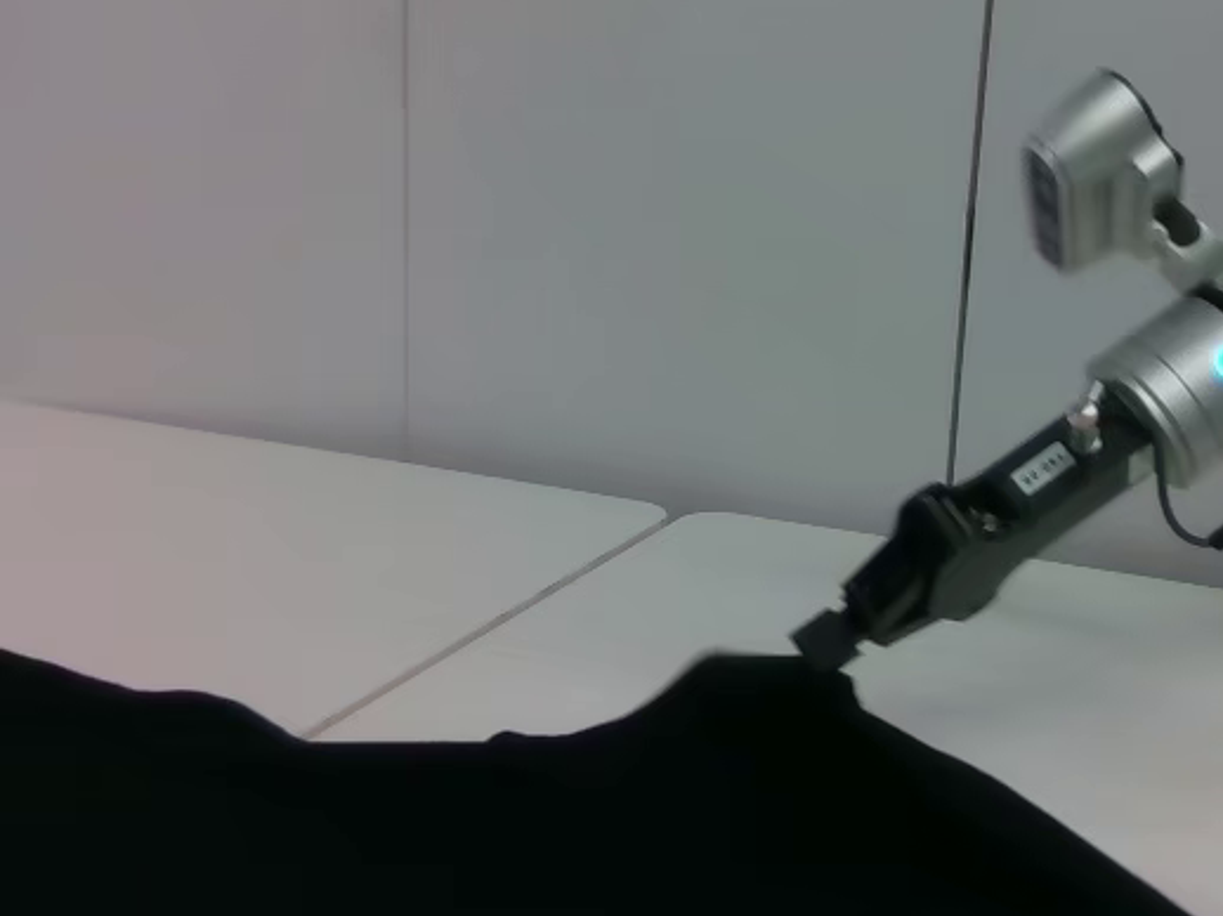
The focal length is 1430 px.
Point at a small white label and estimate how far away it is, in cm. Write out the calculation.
Location: (1051, 461)
Opposite edges: (1018, 488), (1067, 451)
Apparent span = √((1067 − 1018)² + (488 − 451)²) = 61 px
Physical span ≈ 2.3 cm
Distance = focal length × physical span / apparent span = 1430 × 2.3 / 61 = 53.9 cm
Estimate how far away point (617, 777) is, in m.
0.504
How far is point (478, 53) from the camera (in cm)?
89.5
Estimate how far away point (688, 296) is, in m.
0.886
